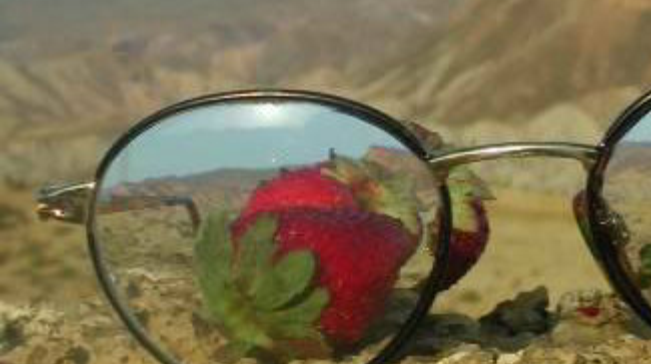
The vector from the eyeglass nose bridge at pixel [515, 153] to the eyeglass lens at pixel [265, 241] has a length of 3.7cm.
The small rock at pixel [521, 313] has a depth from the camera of 33.4cm.
